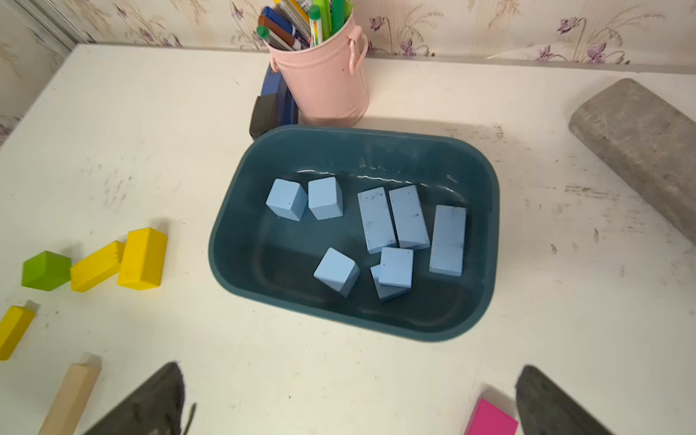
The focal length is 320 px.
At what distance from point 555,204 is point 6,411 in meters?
0.59

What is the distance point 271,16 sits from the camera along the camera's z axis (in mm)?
312

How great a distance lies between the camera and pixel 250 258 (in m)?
0.33

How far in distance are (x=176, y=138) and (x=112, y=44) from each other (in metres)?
0.35

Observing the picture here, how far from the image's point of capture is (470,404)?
10.26 inches

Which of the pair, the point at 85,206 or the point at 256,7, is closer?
the point at 85,206

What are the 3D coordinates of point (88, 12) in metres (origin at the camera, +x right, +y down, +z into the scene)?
(-0.464, -0.343, 0.554)

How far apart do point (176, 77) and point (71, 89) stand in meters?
0.20

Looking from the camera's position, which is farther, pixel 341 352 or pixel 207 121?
pixel 207 121

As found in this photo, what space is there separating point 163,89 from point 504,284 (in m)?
0.54

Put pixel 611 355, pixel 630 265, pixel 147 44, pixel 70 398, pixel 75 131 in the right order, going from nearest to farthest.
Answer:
1. pixel 611 355
2. pixel 630 265
3. pixel 70 398
4. pixel 75 131
5. pixel 147 44

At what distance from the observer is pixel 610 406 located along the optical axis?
243mm

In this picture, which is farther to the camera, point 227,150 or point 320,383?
point 227,150

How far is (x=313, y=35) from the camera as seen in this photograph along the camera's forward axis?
28.6 cm

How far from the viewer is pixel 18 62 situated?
0.55m

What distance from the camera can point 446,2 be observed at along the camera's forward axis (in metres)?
0.38

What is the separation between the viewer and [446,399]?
0.871ft

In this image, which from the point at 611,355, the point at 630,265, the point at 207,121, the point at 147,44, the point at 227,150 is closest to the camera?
the point at 611,355

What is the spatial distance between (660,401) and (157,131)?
0.60 metres

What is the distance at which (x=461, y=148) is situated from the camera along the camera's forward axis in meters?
0.28

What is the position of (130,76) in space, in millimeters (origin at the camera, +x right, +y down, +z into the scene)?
(-360, -220, 517)

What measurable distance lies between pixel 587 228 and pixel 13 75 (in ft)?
2.90

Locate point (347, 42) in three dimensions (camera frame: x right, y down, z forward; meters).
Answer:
(0.000, -0.162, 0.307)
